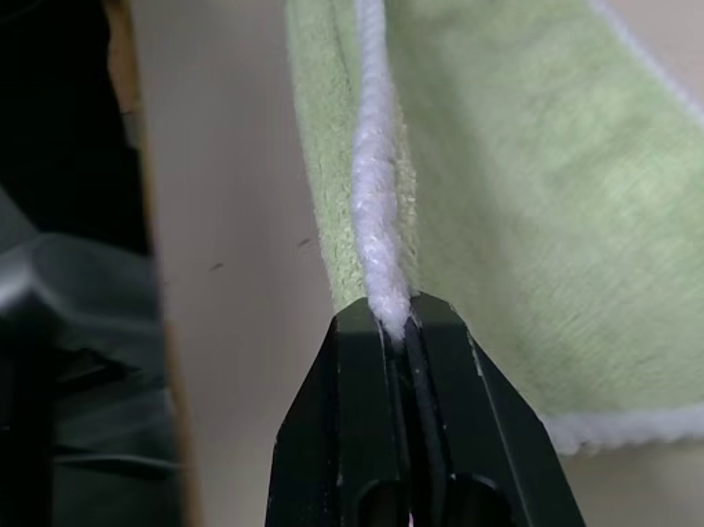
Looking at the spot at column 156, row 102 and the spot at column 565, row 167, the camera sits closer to the spot at column 565, row 167.
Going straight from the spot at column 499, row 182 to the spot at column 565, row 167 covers 0.9 in.
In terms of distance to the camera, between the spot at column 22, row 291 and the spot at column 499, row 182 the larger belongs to the spot at column 22, row 291.
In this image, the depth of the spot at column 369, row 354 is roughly 2.8 in.
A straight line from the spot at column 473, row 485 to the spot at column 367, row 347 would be 0.9 in long.
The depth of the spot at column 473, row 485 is 2.3 in.
